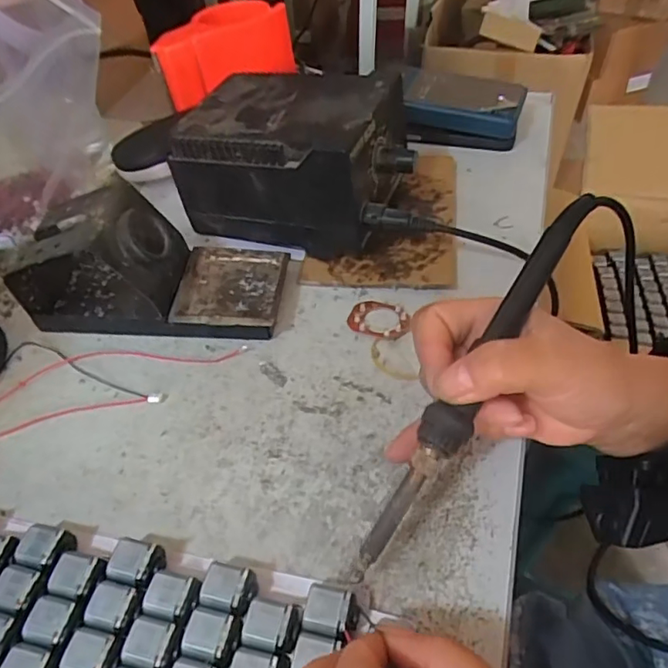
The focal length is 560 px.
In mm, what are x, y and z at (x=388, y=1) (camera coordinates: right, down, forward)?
(217, -1326, 2215)

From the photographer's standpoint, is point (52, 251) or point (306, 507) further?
point (52, 251)

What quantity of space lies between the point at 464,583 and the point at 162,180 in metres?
0.377

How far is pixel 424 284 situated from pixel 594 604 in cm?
24.0

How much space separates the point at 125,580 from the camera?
0.251 m

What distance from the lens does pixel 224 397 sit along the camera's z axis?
1.092 ft

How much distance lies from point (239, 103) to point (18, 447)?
0.268m

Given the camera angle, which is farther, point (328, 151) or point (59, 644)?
point (328, 151)

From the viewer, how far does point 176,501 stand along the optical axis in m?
0.291

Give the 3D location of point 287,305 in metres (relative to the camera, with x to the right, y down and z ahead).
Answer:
(-0.032, -0.020, 0.380)

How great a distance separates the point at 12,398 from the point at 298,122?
0.815 ft

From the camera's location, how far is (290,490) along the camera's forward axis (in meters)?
0.292

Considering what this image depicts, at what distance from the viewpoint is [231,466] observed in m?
0.303

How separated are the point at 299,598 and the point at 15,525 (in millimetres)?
152

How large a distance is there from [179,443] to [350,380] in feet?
0.345

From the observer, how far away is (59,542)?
0.263 m

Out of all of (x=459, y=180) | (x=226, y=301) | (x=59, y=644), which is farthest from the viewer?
(x=459, y=180)

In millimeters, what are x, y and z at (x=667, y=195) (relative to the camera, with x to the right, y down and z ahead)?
(400, -166, 667)

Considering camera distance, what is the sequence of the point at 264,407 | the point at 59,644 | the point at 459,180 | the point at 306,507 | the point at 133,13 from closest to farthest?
the point at 59,644, the point at 306,507, the point at 264,407, the point at 459,180, the point at 133,13

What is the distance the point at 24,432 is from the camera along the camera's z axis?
0.323 meters

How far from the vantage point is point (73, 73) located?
339mm

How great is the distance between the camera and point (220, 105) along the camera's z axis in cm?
40.0

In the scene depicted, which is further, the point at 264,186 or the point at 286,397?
the point at 264,186
